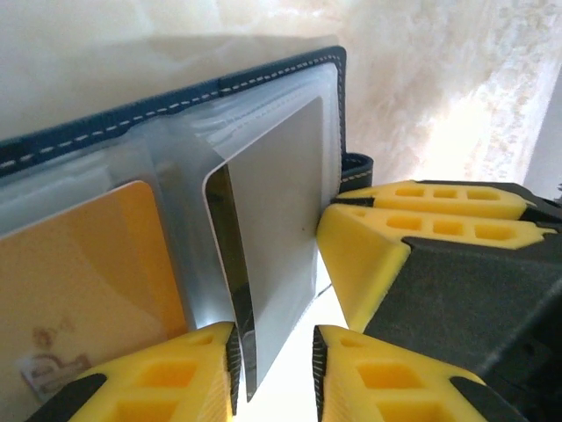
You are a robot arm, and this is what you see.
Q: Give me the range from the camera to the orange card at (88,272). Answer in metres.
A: 0.071 m
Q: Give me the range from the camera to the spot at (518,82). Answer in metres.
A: 0.308 m
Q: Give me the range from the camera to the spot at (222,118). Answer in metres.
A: 0.083 m
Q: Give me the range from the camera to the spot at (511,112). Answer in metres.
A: 0.324 m
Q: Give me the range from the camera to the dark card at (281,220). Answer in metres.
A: 0.108 m
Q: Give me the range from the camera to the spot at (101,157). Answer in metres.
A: 0.068 m
